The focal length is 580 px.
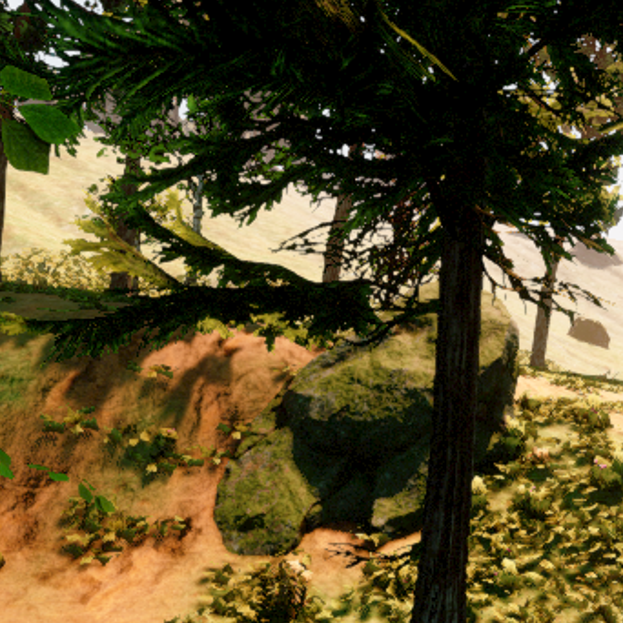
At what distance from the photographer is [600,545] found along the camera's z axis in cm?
700

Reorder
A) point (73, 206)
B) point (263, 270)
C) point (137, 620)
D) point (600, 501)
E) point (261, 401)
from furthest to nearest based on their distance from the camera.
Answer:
point (73, 206), point (261, 401), point (600, 501), point (137, 620), point (263, 270)

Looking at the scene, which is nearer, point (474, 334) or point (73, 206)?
point (474, 334)

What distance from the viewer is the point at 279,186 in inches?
178

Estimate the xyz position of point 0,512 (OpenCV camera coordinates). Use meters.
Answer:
(-4.40, 2.96, 8.96)

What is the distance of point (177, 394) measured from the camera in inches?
431

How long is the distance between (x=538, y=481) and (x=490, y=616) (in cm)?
285

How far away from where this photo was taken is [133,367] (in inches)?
437

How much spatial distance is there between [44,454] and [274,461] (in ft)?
11.6

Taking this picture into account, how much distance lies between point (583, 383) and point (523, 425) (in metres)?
4.42

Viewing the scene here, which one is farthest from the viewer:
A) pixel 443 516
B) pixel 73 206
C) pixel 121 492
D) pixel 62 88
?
pixel 73 206

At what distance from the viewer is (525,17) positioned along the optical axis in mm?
4566

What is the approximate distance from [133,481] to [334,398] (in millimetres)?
3462

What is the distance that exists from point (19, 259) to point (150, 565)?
3048 centimetres

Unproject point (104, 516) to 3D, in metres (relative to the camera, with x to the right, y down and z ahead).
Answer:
(-3.03, 3.12, 9.05)

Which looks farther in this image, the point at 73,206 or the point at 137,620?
the point at 73,206

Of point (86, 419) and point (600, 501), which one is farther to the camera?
point (86, 419)

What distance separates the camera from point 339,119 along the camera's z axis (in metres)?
3.55

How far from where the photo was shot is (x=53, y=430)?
9886 mm

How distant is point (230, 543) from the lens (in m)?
8.54

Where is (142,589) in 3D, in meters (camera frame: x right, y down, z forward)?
(-2.17, 3.68, 7.77)

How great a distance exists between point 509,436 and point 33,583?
7300mm

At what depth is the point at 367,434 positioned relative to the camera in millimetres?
9251
